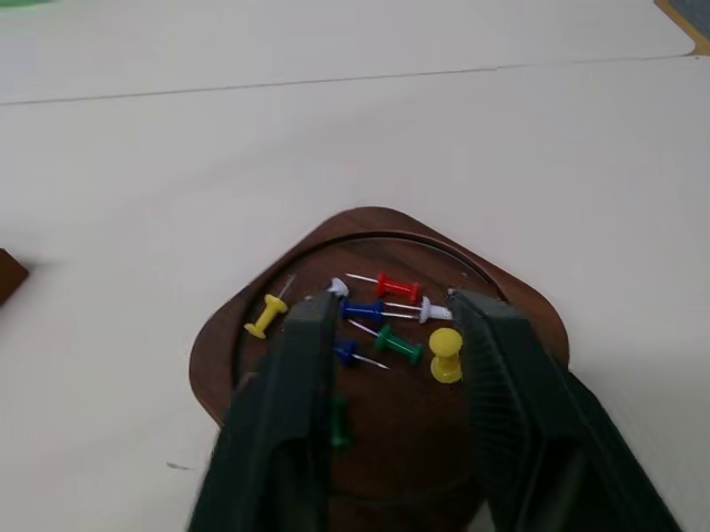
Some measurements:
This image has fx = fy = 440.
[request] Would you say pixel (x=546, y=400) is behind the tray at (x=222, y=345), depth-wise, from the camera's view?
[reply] no
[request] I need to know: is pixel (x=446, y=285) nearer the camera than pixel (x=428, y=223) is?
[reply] yes
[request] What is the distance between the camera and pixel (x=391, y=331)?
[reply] roughly 16.1 centimetres
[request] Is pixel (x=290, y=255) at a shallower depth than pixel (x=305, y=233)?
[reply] yes
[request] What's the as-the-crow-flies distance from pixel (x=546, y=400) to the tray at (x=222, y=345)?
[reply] roughly 11.7 centimetres
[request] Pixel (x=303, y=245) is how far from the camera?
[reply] roughly 18.2 centimetres
